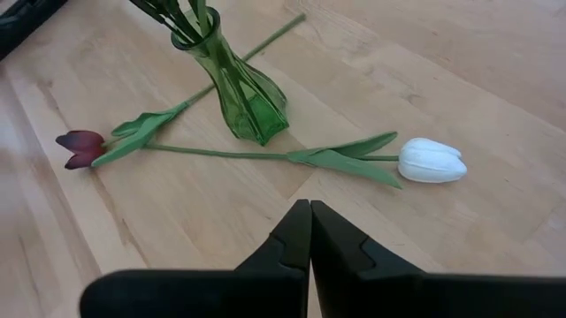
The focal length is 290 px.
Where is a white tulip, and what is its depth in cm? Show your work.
Location: (432, 161)
Edges: (432, 140), (432, 182)
Size in the image = 182 - 140 = 42 px
Real size ≈ 3.2 cm
Depth = focal length * real size / size in the image = 290 * 3.2 / 42 = 22.1 cm
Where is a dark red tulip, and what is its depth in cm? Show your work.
Location: (81, 147)
Edges: (78, 130), (84, 167)
Size in the image = sqrt((84 - 78)^2 + (167 - 130)^2) = 37 px
Real size ≈ 4.4 cm
Depth = focal length * real size / size in the image = 290 * 4.4 / 37 = 34.5 cm
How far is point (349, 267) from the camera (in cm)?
6.0
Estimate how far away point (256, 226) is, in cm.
26.0
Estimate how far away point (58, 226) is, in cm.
32.6
